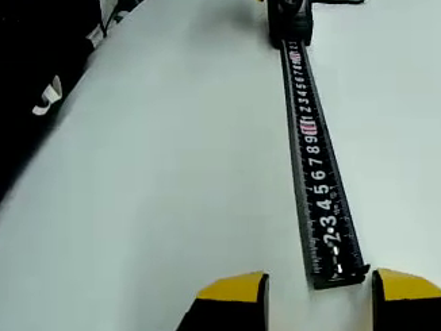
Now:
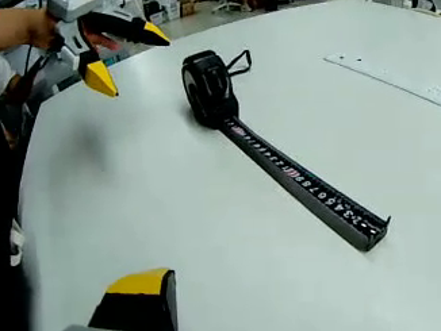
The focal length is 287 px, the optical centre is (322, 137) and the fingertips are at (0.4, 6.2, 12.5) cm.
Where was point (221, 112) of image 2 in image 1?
[289, 32]
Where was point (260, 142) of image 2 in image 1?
[307, 77]
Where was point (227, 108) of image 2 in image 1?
[298, 30]
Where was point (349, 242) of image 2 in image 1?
[307, 257]
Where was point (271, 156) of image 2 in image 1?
[304, 96]
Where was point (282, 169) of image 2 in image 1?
[300, 118]
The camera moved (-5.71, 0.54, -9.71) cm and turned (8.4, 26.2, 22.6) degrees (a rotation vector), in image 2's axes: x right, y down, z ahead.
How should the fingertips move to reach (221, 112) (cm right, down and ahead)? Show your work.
Match in image 1: (289, 32)
Lens distortion: small
Corrected for the turn = (289, 32) rotated by (-8.4, -26.2, -22.6) degrees = (106, 113)
Disparity in x = 106 - 221 = -115 px
Pixels from centre = 106 - 322 = -216 px
Depth = (focal length * move right - pixels from centre * move ahead) / disparity = (287 * (-5.71) - (-216) * (-9.71)) / (-115) = (-1638.77 - 2097.36) / (-115) = -3736.13 / (-115) = 32.5 cm
Right of the camera ≈ -12.0 cm
Down from the camera ≈ -2.9 cm
From the fingertips = (right, down, depth) - fingertips = (-12.0, -2.9, 32.5) - (0.4, 6.2, 12.5) = (-12.4, -9.1, 20.0) cm
Between the fingers? no
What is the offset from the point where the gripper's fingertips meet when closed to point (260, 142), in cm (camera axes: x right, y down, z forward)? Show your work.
Match in image 1: (307, 77)
Lens distortion: small
Corrected for the turn = (307, 77) rotated by (-8.4, -26.2, -22.6) degrees = (149, 154)
Disparity in x = 149 - 260 = -111 px
Pixels from centre = 149 - 322 = -173 px
Depth = (focal length * move right - pixels from centre * move ahead) / disparity = (287 * (-5.71) - (-173) * (-9.71)) / (-111) = (-1638.77 - 1679.83) / (-111) = -3318.6 / (-111) = 29.9 cm
Right of the camera ≈ -6.6 cm
Down from the camera ≈ 0.6 cm
From the fingertips = (right, down, depth) - fingertips = (-6.6, 0.6, 29.9) - (0.4, 6.2, 12.5) = (-7.0, -5.6, 17.4) cm
Between the fingers? no
